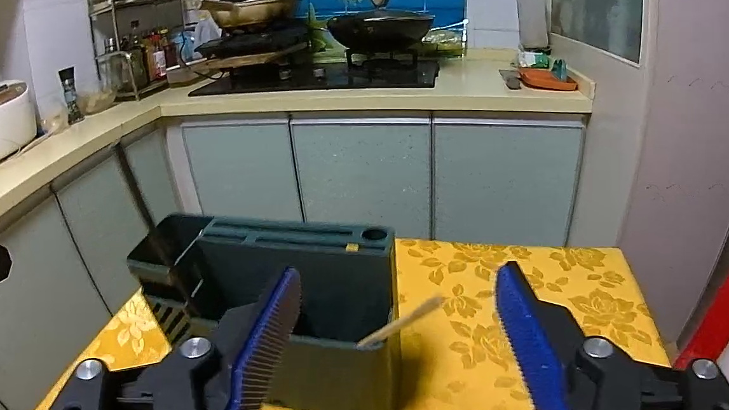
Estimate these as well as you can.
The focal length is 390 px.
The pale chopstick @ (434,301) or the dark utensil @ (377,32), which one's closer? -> pale chopstick
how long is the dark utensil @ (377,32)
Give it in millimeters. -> 284
